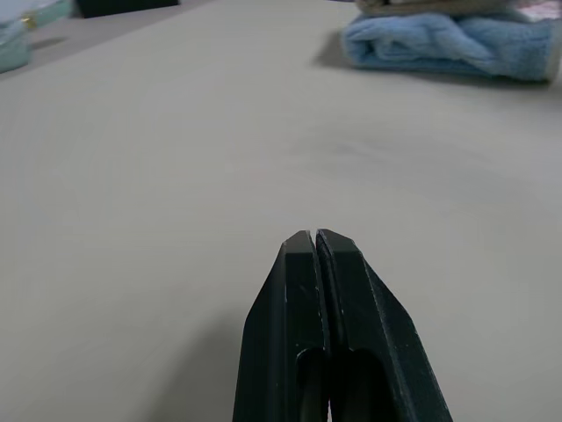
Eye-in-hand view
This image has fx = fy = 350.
Along the camera's viewing axis, the spot at pixel (363, 34) is 12 inches out.
Comparing the spot at pixel (426, 18) with the spot at pixel (346, 61), the nearer to the camera is the spot at pixel (426, 18).
The distance separating the spot at pixel (522, 70) and the spot at pixel (363, 34) is roughly 5 inches.
The camera sees the spot at pixel (476, 77) at a depth of 11 inches.
The spot at pixel (313, 253) appears at a camera distance of 3 inches.
